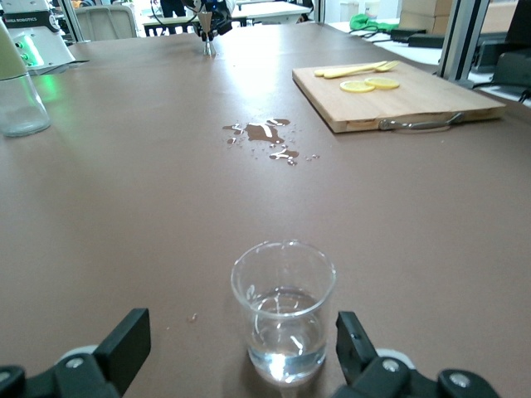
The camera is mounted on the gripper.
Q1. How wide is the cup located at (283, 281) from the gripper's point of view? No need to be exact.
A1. Maybe 52 mm.

